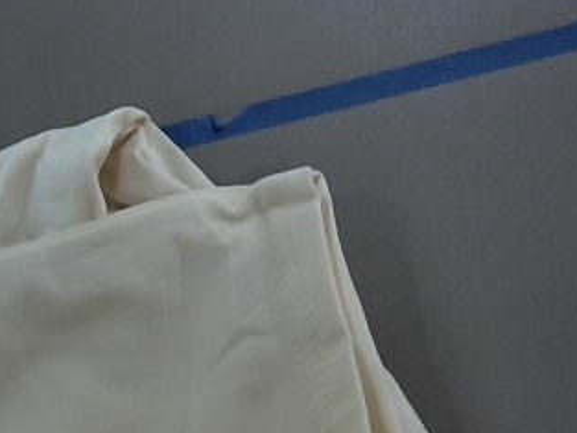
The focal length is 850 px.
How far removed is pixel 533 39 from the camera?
11.79 inches

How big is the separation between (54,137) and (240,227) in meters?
0.074

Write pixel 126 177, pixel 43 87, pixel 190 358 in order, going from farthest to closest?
pixel 43 87 → pixel 126 177 → pixel 190 358

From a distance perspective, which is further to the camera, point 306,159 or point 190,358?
point 306,159

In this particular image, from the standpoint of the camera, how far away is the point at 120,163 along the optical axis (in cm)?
28.4

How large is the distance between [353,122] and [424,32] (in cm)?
4.2

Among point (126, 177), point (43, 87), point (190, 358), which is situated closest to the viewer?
point (190, 358)

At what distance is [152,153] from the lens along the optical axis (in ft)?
0.943

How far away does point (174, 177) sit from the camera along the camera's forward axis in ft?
0.931

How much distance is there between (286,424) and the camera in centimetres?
26.0

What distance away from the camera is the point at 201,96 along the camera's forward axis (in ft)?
0.993

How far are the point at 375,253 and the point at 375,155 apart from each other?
3.4 centimetres

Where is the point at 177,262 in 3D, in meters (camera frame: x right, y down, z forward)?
(-0.035, 0.014, 0.265)

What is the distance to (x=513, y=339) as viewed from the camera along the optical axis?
0.908ft

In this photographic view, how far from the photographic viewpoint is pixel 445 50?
0.301 m

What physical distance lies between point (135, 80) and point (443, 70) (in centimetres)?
11.0

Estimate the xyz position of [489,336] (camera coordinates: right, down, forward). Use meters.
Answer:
(0.065, 0.039, 0.278)

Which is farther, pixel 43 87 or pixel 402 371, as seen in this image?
pixel 43 87

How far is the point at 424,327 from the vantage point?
0.280 meters

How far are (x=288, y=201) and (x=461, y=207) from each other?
61 millimetres

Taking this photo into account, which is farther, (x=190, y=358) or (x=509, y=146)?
(x=509, y=146)

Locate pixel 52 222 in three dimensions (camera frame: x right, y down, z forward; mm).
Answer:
(-77, 2, 275)

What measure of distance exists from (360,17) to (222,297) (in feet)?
0.378
